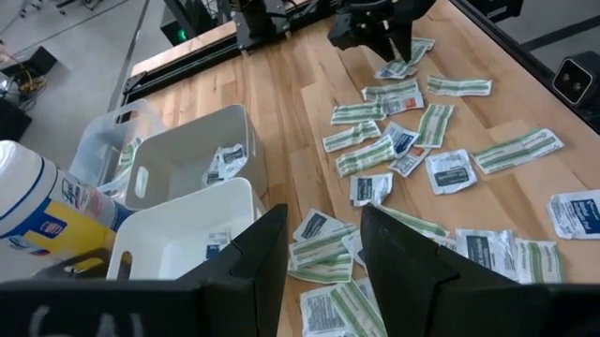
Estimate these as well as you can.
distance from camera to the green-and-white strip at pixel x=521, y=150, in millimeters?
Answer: 358
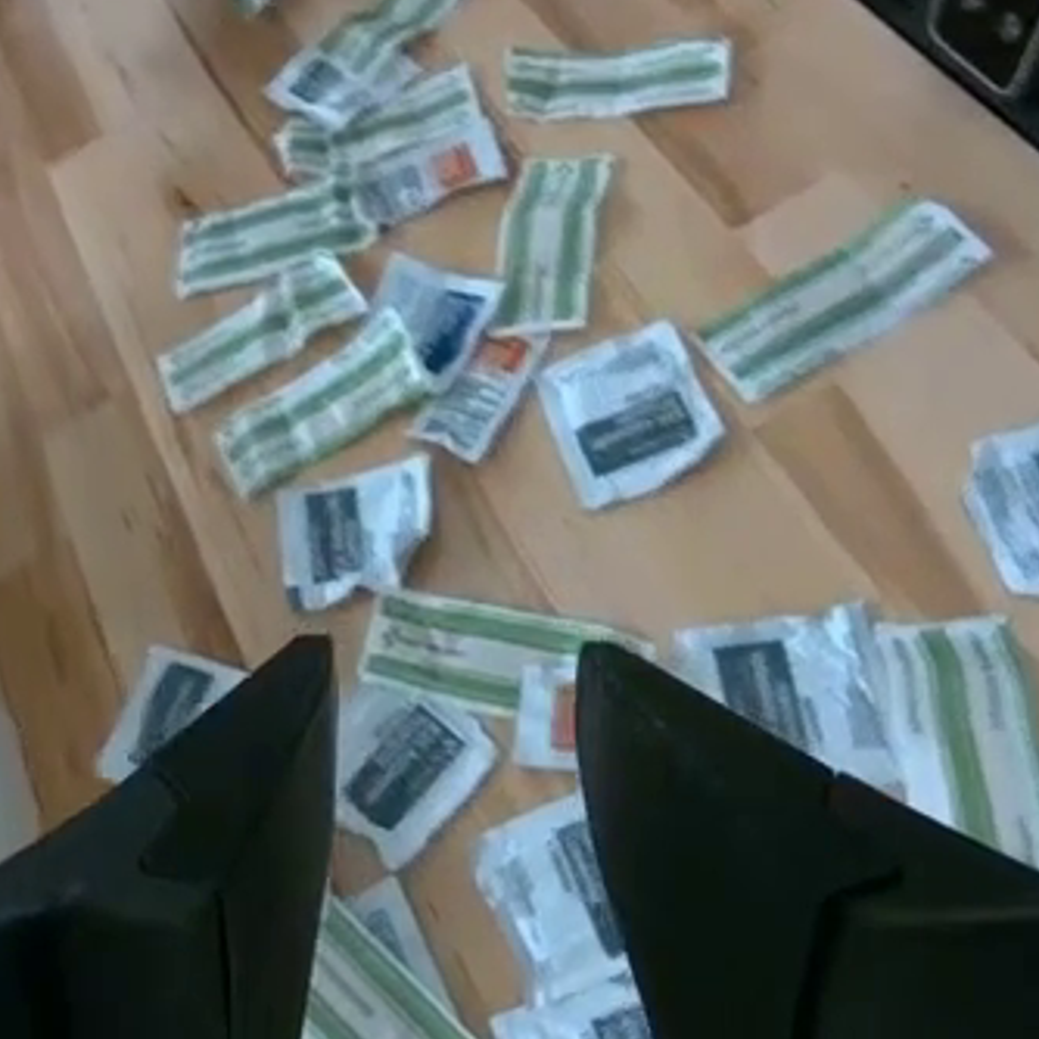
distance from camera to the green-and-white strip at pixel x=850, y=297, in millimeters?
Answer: 328
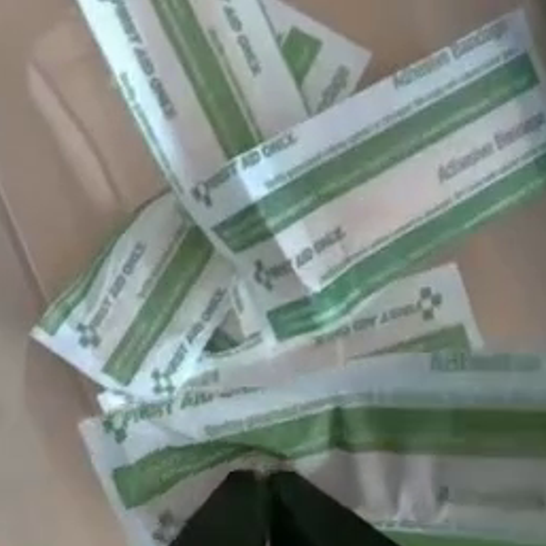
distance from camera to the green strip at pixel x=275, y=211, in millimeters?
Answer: 134
